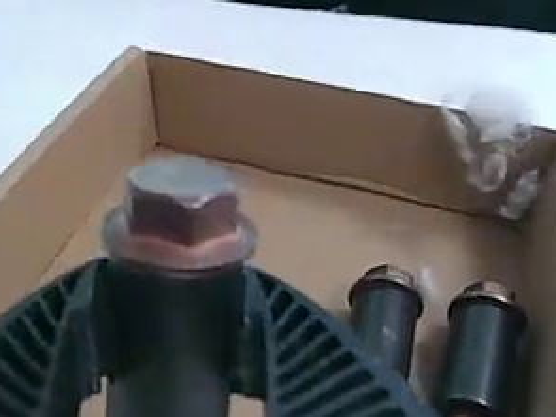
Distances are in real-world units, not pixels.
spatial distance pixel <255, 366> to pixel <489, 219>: 23.3 centimeters
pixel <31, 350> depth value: 10.7 centimeters
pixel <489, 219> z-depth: 33.8 centimeters
